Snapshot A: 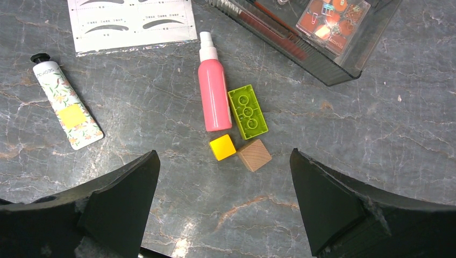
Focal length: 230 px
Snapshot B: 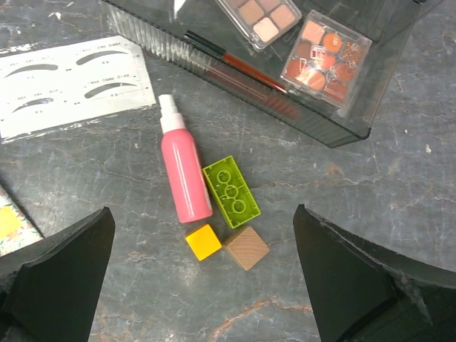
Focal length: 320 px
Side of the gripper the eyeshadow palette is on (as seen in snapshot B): right
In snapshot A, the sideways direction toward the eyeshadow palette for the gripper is right.
